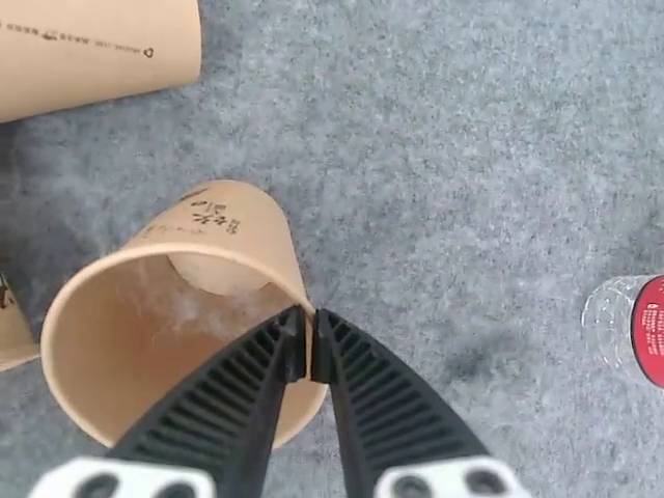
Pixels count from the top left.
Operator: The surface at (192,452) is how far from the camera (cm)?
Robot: 8.1cm.
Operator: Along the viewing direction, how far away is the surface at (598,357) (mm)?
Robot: 279mm.
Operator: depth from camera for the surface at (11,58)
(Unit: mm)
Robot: 140mm.
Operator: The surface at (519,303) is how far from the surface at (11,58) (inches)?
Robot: 10.0in.
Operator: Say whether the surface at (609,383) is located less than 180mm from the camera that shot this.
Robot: No.
